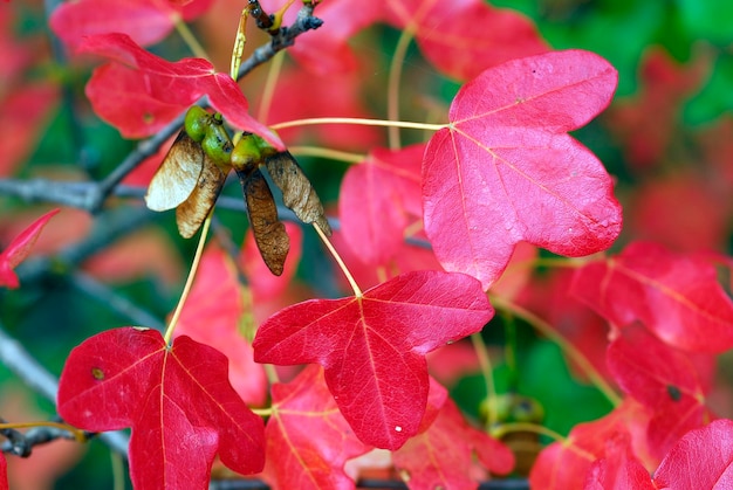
how long is the thing, the brown samara wing located at (265, 220)
(Unit: centimeters)
That's around 1.9 cm.

what is distance of the three-lobed leaf located at (377, 346) to the camera
(Unit: centimeters)
Approximately 21.6 cm.

